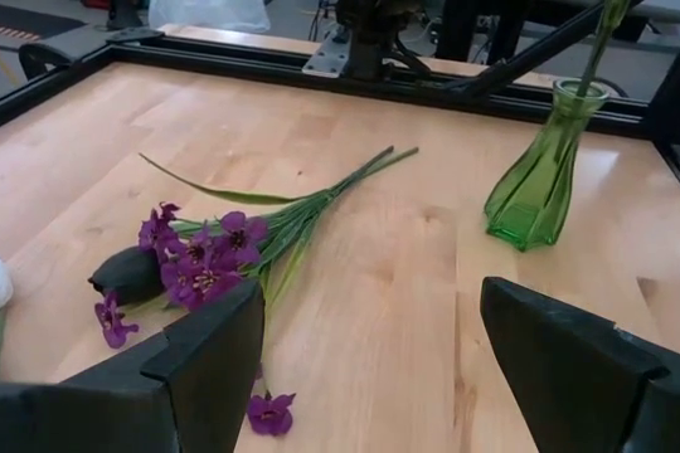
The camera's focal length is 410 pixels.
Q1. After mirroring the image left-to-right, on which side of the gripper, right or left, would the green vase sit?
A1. left

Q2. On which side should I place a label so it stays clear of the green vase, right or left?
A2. left

